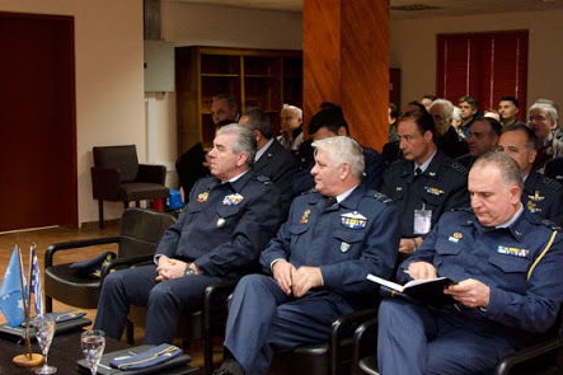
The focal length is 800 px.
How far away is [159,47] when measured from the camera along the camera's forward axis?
10.7m

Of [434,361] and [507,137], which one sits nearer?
[434,361]

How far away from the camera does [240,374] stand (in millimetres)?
3406

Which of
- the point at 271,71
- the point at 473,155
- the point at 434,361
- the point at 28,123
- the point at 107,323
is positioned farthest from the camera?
the point at 271,71

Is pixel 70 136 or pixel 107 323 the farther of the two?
pixel 70 136

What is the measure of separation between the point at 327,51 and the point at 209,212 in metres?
3.18

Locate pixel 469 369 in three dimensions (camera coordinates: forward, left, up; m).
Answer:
(2.99, -0.71, -0.68)

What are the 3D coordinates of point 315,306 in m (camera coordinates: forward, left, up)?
(3.65, -0.16, -0.54)

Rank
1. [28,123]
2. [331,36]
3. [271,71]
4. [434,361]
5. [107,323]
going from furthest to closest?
1. [271,71]
2. [28,123]
3. [331,36]
4. [107,323]
5. [434,361]

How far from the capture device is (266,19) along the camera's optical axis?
482 inches

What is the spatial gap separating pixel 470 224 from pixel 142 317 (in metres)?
1.94

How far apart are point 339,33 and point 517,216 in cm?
413

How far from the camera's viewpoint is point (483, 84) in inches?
510

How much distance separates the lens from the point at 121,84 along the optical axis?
33.7 feet

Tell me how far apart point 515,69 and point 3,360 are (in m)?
10.9

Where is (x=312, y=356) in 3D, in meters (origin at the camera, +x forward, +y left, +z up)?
(3.45, -0.13, -0.73)

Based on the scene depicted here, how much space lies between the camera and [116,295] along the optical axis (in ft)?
14.0

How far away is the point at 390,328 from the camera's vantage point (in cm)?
310

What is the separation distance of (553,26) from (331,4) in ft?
19.9

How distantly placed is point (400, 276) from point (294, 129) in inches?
186

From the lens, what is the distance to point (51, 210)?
399 inches

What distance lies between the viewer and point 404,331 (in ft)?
10.1

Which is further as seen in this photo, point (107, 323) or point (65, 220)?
point (65, 220)
